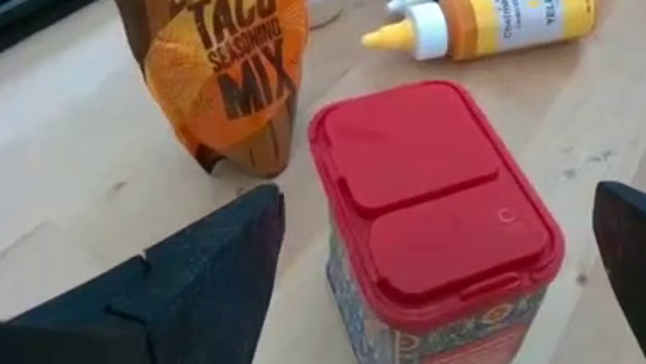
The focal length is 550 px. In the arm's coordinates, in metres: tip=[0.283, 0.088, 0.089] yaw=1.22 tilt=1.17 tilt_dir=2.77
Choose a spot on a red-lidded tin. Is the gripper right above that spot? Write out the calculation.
Red-lidded tin: pixel (444, 235)
Spot straight below the gripper: (429, 231)
Error right in the picture: about 0.004 m
Error up in the picture: about -0.001 m
Picture right, in the arm's axes = (cos(yaw), sin(yaw)) = (cos(1.22), sin(1.22)) = (0.344, 0.939)
Picture up, in the arm's axes = (-sin(yaw), cos(yaw)) = (-0.939, 0.344)
Move = error right * picture right + error up * picture up = 0.004 * (0.344, 0.939) + (-0.001) * (-0.939, 0.344) = (0.002, 0.003) m
Goal = tip + move = (0.283, 0.088) + (0.002, 0.003) = (0.285, 0.091) m
Length of the move = sqrt(0.002^2 + 0.003^2) = 0.004 m
Lined up (within 0.02 m)? 0.004 < 0.02, so yes
